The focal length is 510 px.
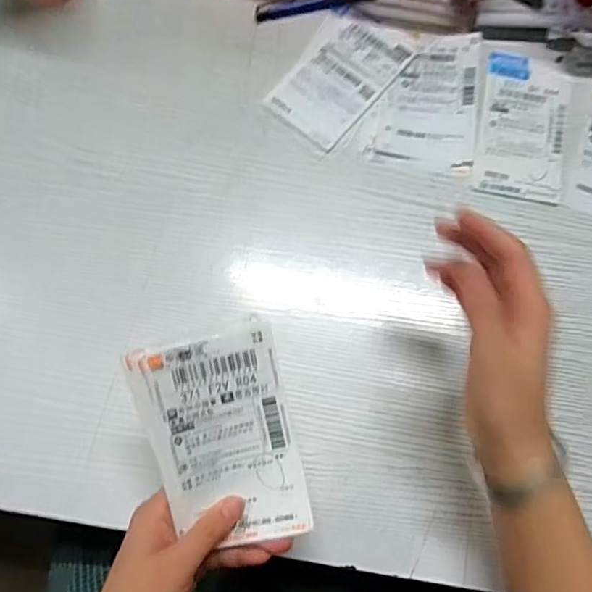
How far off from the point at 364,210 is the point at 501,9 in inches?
8.88

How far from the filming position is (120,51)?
494 mm

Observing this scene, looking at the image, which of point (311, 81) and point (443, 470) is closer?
point (443, 470)

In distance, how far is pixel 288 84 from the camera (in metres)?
0.48

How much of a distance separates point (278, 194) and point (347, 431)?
211 millimetres

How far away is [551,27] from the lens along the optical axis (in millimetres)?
481

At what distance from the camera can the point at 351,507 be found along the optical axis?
0.37 m

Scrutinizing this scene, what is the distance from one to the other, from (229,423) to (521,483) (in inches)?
6.93

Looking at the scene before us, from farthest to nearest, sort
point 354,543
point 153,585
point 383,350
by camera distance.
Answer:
point 383,350
point 354,543
point 153,585

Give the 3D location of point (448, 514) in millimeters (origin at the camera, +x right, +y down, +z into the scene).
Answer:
(118, 169, 372)

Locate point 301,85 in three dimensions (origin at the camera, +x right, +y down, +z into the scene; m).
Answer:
(0.006, -0.188, 0.483)

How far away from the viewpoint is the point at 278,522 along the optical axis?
304mm

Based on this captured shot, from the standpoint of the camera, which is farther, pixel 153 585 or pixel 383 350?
pixel 383 350

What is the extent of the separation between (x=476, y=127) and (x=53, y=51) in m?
0.39

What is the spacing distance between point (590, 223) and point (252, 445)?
1.144ft

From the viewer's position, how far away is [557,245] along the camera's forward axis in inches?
17.19

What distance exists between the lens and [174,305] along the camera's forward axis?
0.43 m

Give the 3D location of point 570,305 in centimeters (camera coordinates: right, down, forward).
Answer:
(23.4, 0.9, 42.2)

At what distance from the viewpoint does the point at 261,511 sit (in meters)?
0.31

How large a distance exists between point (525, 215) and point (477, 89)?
12.5 centimetres

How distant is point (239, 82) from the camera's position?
0.48m

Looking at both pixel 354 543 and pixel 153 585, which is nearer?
pixel 153 585

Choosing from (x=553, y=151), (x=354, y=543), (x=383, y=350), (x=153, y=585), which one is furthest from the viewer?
(x=553, y=151)
